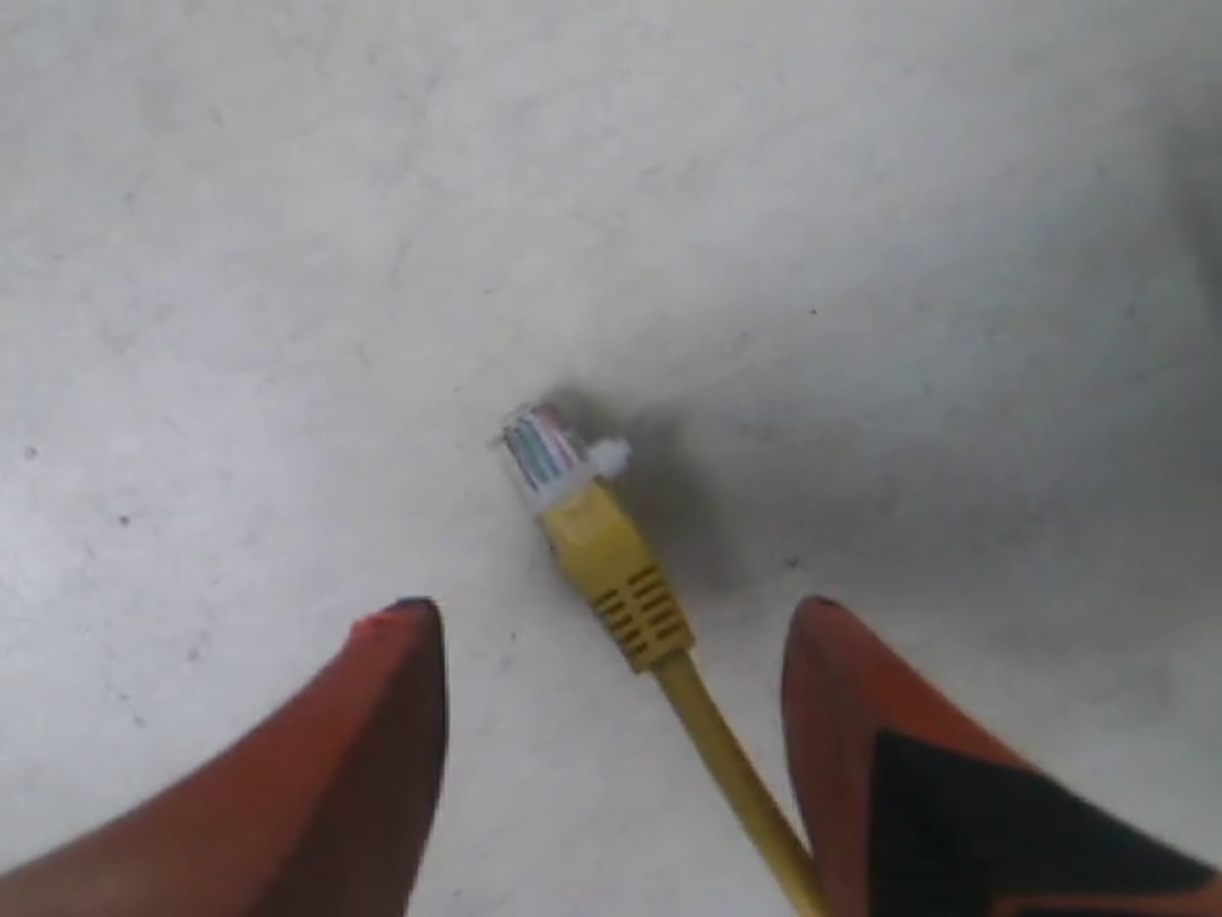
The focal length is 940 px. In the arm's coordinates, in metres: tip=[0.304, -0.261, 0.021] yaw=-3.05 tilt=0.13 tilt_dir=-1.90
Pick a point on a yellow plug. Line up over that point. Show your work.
Yellow plug: pixel (604, 554)
Going straight down, the gripper lands at: (620, 666)
Offset right in the picture ≈ -0.002 m
Offset up in the picture ≈ 0.014 m
Picture right, in the arm's axes = (cos(yaw), sin(yaw)) = (cos(-3.05), sin(-3.05)) = (-0.996, -0.091)
Picture up, in the arm's axes = (-sin(yaw), cos(yaw)) = (0.091, -0.996)
Move = offset right * picture right + offset up * picture up = -0.002 * (-0.996, -0.091) + 0.014 * (0.091, -0.996) = (0.003, -0.014) m
New position = tip + move = (0.304, -0.261) + (0.003, -0.014) = (0.307, -0.275) m
Length of the move = sqrt(0.003^2 + (-0.014)^2) = 0.014 m
Already lined up (within 0.02 m)? 0.014 < 0.02, so yes
